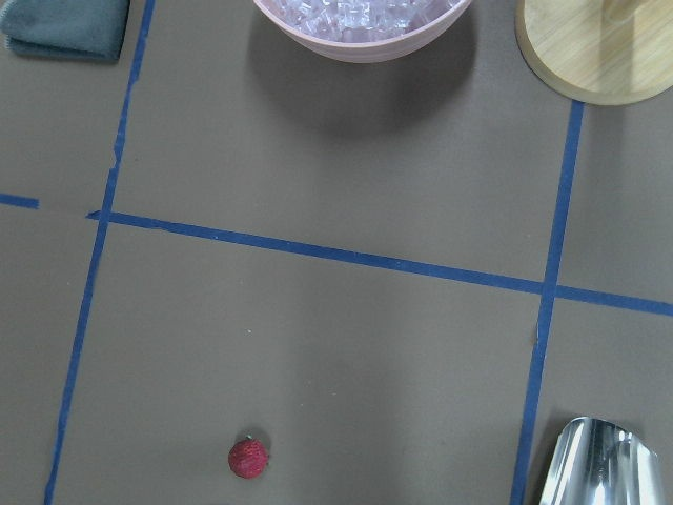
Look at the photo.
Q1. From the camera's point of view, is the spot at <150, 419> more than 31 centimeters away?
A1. yes

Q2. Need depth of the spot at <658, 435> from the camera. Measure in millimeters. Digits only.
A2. 371

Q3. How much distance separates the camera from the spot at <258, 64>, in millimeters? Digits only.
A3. 442

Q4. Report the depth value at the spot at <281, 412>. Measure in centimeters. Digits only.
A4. 41

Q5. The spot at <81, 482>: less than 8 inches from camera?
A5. no

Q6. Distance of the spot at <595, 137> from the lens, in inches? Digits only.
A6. 16

